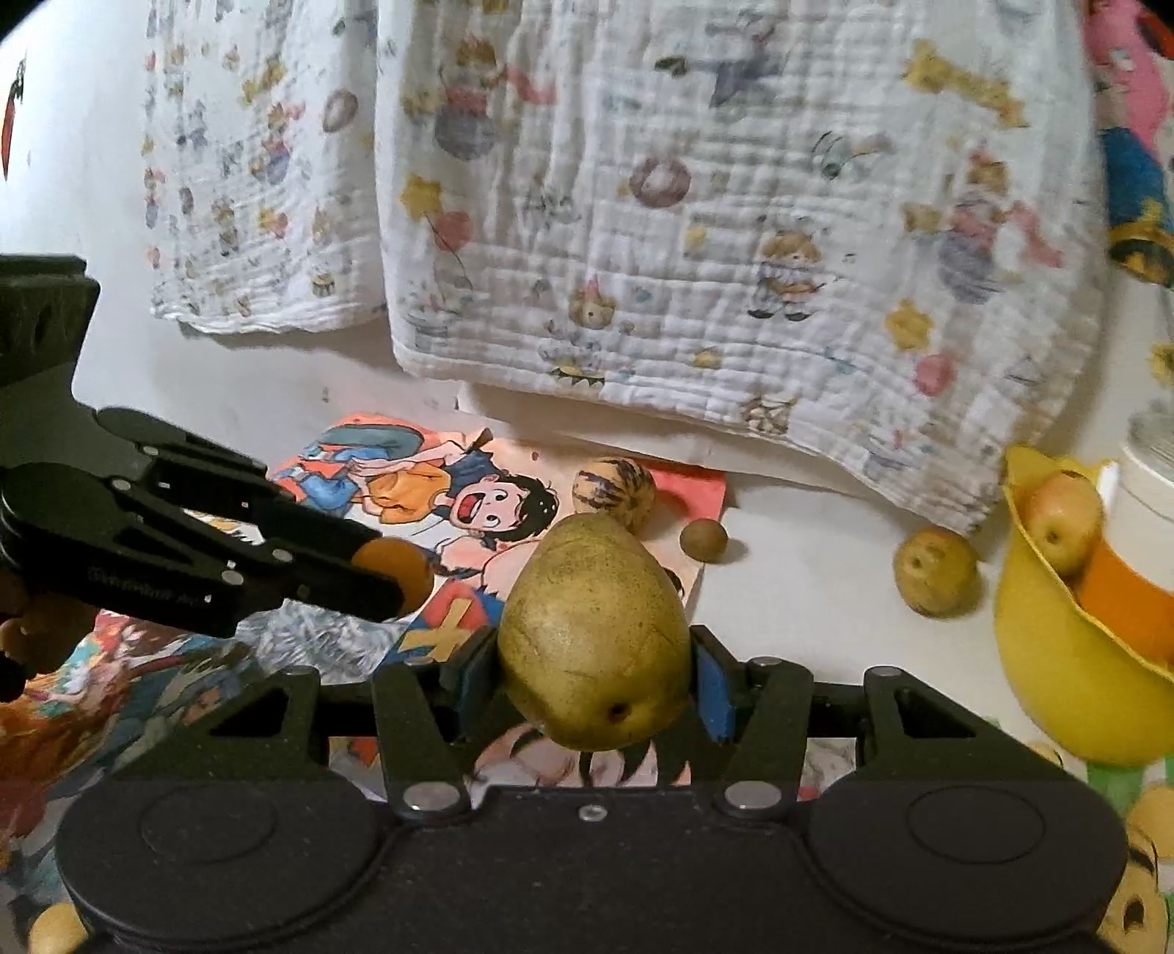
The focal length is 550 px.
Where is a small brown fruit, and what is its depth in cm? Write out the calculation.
Location: (703, 540)
Edges: (681, 532), (726, 547)
Size in pixels = √((726 - 681)² + (547 - 532)²) = 47 px
Actual size ≈ 3.0 cm
Distance = focal length × actual size / size in pixels = 550 × 3.0 / 47 = 35.1 cm
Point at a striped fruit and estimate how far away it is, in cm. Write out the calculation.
Location: (615, 494)
Edges: (576, 475), (653, 505)
Size in pixels = √((653 - 576)² + (505 - 475)²) = 83 px
Actual size ≈ 5.3 cm
Distance = focal length × actual size / size in pixels = 550 × 5.3 / 83 = 35.1 cm
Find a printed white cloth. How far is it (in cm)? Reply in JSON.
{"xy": [698, 221], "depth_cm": 28.1}
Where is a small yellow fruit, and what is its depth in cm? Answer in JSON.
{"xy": [936, 571], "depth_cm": 26.6}
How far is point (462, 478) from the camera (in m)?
0.419
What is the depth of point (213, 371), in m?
0.582
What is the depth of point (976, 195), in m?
0.197
